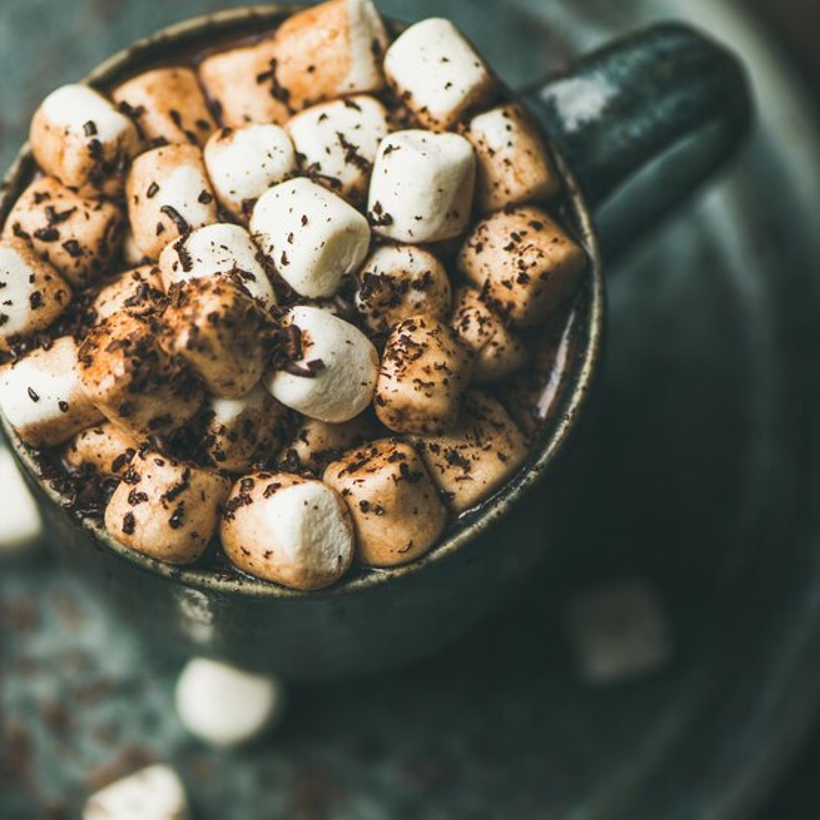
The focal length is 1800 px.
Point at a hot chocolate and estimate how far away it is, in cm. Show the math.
Pixel: (285, 296)
Endpoints: (0, 403), (562, 193)
Apparent size = √((562 - 0)² + (403 - 193)²) = 600 px
True size ≈ 7.8 cm
Distance from the camera = focal length · true size / apparent size = 1800 · 7.8 / 600 = 23.4 cm
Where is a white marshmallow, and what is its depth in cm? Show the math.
Pixel: (287, 531)
Endpoints: (226, 504), (352, 556)
Apparent size = √((352 - 226)² + (556 - 504)²) = 136 px
True size ≈ 1.7 cm
Distance from the camera = focal length · true size / apparent size = 1800 · 1.7 / 136 = 22.5 cm
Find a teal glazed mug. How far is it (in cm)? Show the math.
Pixel: (510, 523)
Endpoints: (213, 654), (694, 30)
Apparent size = √((694 - 213)² + (654 - 30)²) = 788 px
True size ≈ 11.1 cm
Distance from the camera = focal length · true size / apparent size = 1800 · 11.1 / 788 = 25.4 cm
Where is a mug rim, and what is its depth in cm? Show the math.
Pixel: (372, 574)
Endpoints: (24, 146), (510, 511)
Apparent size = √((510 - 24)² + (511 - 146)²) = 608 px
True size ≈ 8.1 cm
Distance from the camera = focal length · true size / apparent size = 1800 · 8.1 / 608 = 24.0 cm
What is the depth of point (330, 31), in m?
0.243
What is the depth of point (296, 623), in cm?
24.4
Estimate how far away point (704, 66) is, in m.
0.259
